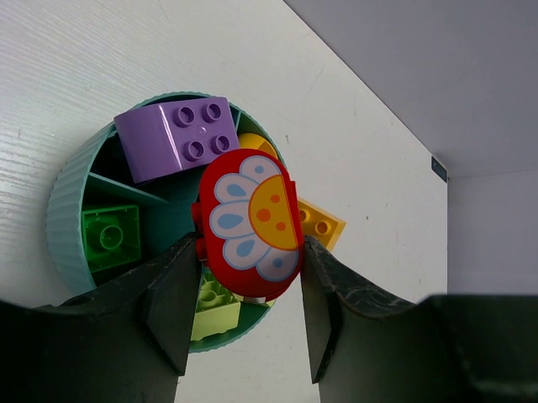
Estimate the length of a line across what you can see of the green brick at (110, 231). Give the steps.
Real span ≈ 3.1 cm
Edges: (109, 207), (113, 266)
Span in the image = √((113 − 109)² + (266 − 207)²) = 59 px
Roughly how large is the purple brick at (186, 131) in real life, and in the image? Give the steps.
Real span ≈ 5.6 cm
Edges: (123, 149), (232, 119)
Span in the image = √((232 − 123)² + (149 − 119)²) = 113 px
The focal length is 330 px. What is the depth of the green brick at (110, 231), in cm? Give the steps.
Distance from the camera = focal length × real span / span in the image = 330 × 3.1 / 59 = 17.3 cm
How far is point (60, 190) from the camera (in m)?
0.17
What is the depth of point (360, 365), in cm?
6.2
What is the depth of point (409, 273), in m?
0.61
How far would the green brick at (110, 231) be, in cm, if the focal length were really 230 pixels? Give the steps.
Distance from the camera = focal length × real span / span in the image = 230 × 3.1 / 59 = 12.1 cm
